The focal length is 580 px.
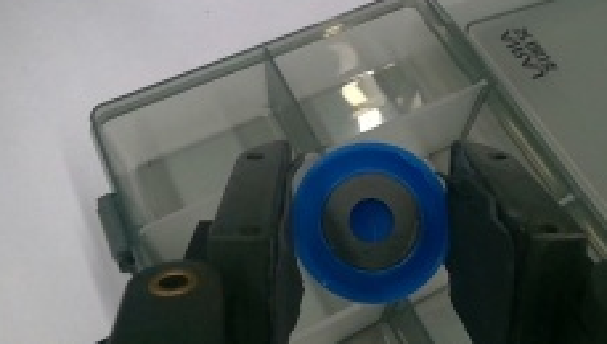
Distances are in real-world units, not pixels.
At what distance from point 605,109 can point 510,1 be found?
0.06 metres

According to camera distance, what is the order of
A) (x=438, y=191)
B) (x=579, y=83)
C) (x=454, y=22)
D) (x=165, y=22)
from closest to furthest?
(x=438, y=191), (x=454, y=22), (x=579, y=83), (x=165, y=22)

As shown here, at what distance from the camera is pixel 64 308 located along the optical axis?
0.21 metres

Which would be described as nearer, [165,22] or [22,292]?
[22,292]

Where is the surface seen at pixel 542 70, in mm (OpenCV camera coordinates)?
(101, -43, 239)

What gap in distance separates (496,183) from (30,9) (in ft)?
0.84

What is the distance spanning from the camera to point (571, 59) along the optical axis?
24.5 centimetres

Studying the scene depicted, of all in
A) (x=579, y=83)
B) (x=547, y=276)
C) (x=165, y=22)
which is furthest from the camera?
(x=165, y=22)

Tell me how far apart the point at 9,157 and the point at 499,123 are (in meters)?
0.19

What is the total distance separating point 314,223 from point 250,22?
0.19m

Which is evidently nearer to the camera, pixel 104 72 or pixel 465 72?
pixel 465 72

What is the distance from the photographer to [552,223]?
0.230ft

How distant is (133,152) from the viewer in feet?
0.71

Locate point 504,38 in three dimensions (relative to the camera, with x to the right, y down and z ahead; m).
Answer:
(0.086, -0.057, 0.241)

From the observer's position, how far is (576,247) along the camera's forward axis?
67mm

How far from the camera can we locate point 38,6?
270mm

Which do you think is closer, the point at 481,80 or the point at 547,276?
the point at 547,276

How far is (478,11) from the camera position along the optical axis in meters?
0.24

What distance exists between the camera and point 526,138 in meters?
0.20

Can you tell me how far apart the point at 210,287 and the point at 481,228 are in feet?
0.13

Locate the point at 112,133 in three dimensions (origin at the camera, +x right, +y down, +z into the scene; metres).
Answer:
(-0.066, -0.013, 0.201)

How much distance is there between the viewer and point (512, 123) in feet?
0.65

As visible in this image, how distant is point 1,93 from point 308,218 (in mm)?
208
